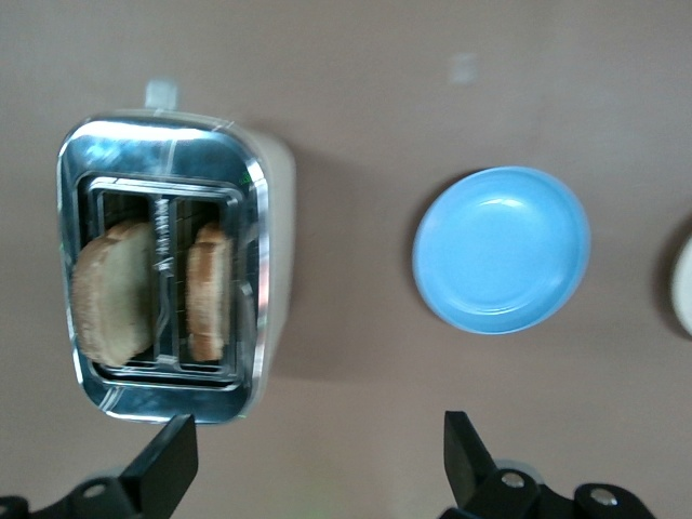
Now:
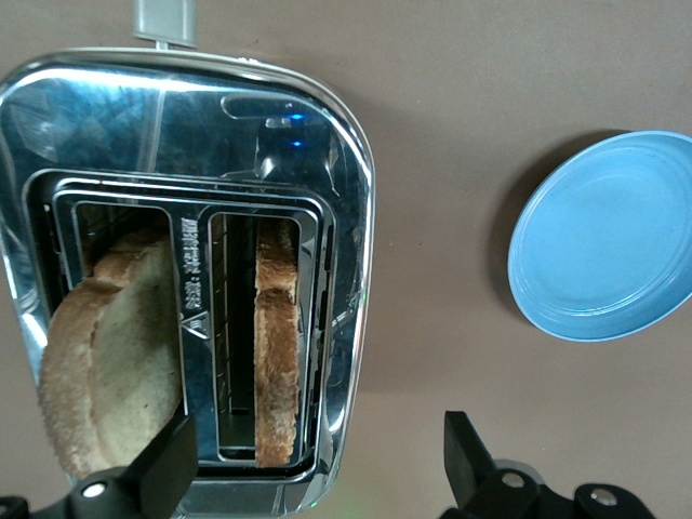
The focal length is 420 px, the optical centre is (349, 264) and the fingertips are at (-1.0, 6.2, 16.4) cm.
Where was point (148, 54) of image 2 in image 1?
[147, 113]
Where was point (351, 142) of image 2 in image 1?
[252, 157]
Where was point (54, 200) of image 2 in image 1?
[90, 191]
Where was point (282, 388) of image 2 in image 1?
[204, 292]
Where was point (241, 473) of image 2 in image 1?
[191, 382]
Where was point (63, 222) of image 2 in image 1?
[93, 203]
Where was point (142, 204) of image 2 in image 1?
[137, 193]
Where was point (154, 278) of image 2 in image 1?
[142, 242]
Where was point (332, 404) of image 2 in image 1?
[253, 346]
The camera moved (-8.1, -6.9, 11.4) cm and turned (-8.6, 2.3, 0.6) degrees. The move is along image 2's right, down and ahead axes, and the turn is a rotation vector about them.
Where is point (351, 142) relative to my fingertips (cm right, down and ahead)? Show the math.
In image 1: (252, 157)
Lens distortion: small
Corrected for the turn = (252, 157) rotated by (8.6, -2.3, -0.6) degrees = (227, 86)
Parallax in x = 227 - 351 = -124 px
Pixels from centre = 227 - 349 = -122 px
Depth = (focal length × move right - pixels from centre × move ahead) / parallax = (420 × (-8.1) - (-122) × 11.4) / (-124) = (-3402 - (-1390.8)) / (-124) = -2011.2 / (-124) = 16.2 cm
Right of the camera = (x - centre x) × depth / focal length = (351 - 349) × 16.2 / 420 = 0.1 cm
Down from the camera = (y - centre y) × depth / focal length = (142 - 264) × 16.2 / 420 = -4.7 cm
From the fingertips = (right, down, depth) - fingertips = (0.1, -4.7, 16.2) - (-1.0, 6.2, 16.4) = (1.1, -10.9, -0.2) cm
Would the fingertips close on that exact spot? no
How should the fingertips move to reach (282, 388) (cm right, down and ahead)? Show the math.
In image 1: (204, 292)
Lens distortion: small
Corrected for the turn = (204, 292) rotated by (8.6, -2.3, -0.6) degrees = (185, 230)
Parallax in y = 230 - 388 = -158 px
Pixels from centre = 230 - 264 = -34 px
Depth = (focal length × move down - pixels from centre × move ahead) / parallax = (420 × (-6.9) - (-34) × 11.4) / (-158) = (-2898 - (-387.6)) / (-158) = -2510.4 / (-158) = 15.9 cm
Right of the camera = (x - centre x) × depth / focal length = (282 - 349) × 15.9 / 420 = -2.5 cm
Down from the camera = (y - centre y) × depth / focal length = (388 - 264) × 15.9 / 420 = 4.7 cm
From the fingertips = (right, down, depth) - fingertips = (-2.5, 4.7, 15.9) - (-1.0, 6.2, 16.4) = (-1.5, -1.5, -0.5) cm
Would the fingertips close on that exact spot? maybe
